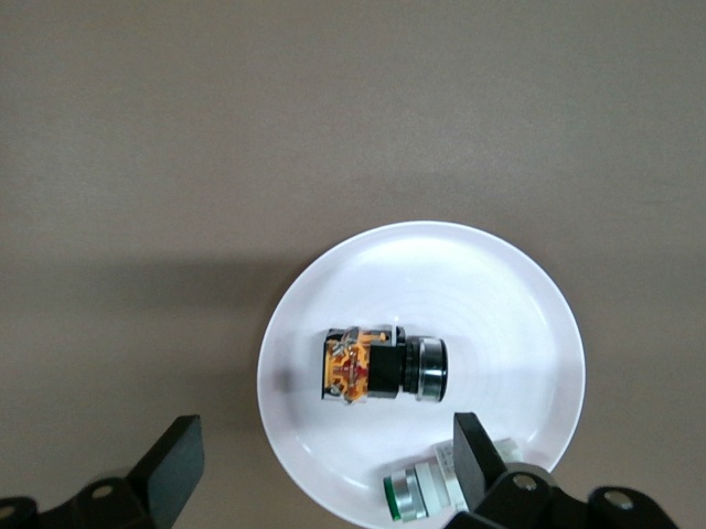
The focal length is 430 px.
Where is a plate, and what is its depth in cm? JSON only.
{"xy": [447, 281], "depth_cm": 24.7}
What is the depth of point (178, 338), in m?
0.26
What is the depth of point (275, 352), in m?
0.24
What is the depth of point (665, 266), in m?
0.25
